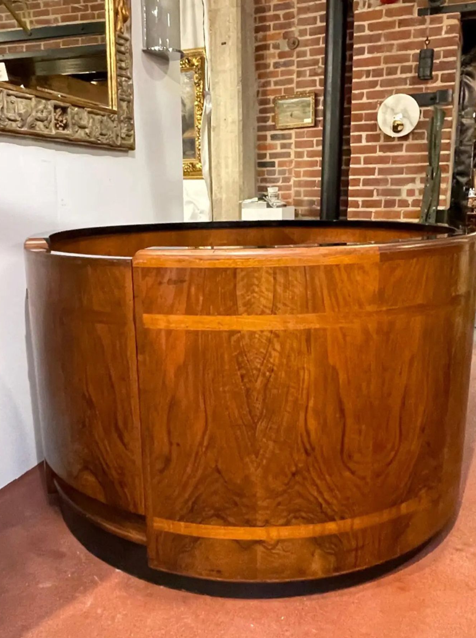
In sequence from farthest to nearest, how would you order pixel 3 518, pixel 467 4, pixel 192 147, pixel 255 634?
pixel 192 147, pixel 467 4, pixel 3 518, pixel 255 634

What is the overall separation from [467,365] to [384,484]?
1.40ft

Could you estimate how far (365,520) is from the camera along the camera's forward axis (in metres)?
1.33

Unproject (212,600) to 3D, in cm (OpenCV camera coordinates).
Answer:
(-6, 67, 133)

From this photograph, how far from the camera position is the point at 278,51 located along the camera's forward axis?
479cm

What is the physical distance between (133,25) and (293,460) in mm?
2064

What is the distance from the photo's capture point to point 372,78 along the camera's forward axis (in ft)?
13.9

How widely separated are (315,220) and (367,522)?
1404 millimetres

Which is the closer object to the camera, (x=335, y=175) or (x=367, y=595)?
(x=367, y=595)

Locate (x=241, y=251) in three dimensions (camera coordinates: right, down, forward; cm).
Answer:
(1, -14, 117)

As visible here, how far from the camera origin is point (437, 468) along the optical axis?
1.44 metres

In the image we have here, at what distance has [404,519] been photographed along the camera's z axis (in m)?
1.39

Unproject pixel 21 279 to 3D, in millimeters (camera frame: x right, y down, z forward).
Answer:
(-739, -136, 1922)

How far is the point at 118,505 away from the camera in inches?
54.2

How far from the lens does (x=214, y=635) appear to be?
121 centimetres

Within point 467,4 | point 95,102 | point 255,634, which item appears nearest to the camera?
point 255,634

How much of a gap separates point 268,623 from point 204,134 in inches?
148

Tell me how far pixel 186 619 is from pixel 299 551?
30cm

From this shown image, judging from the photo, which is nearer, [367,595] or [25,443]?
[367,595]

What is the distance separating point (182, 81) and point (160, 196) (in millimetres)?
2144

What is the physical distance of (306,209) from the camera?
4898mm

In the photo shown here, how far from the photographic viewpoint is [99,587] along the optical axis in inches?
54.0

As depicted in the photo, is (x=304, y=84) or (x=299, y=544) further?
(x=304, y=84)
